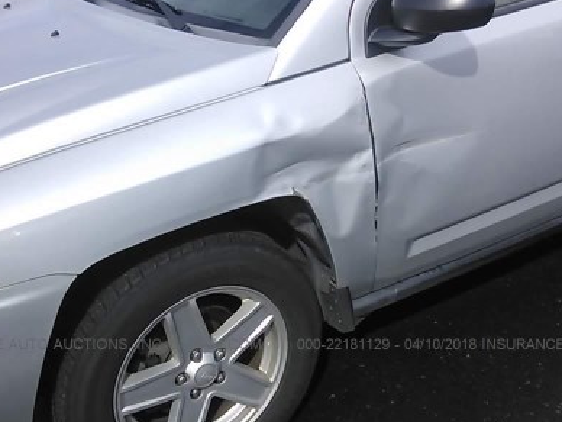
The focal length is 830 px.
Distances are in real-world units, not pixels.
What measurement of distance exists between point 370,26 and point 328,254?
65cm

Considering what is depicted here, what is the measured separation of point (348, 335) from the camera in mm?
3101

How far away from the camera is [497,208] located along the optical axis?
273 centimetres

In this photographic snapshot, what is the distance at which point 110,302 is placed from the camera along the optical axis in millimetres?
2035

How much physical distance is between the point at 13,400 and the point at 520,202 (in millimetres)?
1713

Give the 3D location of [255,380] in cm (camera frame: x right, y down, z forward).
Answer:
(-7, 49, 244)

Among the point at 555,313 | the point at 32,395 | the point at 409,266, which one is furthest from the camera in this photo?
the point at 555,313

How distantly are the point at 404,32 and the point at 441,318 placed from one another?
50.8 inches

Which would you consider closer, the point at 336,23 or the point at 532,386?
the point at 336,23

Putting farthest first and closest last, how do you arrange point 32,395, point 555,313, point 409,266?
point 555,313 > point 409,266 > point 32,395

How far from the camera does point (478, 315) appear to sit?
317 cm

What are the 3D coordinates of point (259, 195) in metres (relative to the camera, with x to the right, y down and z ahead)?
(-0.05, -0.04, 2.16)

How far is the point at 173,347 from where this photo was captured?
2230mm

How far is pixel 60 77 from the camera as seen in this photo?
2.26m

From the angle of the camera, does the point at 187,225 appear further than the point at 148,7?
No

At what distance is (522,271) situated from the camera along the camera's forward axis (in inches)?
136

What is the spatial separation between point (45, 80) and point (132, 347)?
766mm

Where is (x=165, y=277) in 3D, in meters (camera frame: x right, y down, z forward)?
(-0.29, 0.17, 2.08)

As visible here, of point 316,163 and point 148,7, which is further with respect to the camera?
point 148,7

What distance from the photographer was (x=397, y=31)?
2.28 m

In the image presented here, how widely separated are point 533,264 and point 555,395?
0.84m

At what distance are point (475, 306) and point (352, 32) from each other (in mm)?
1401

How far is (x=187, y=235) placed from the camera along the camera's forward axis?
2157 millimetres
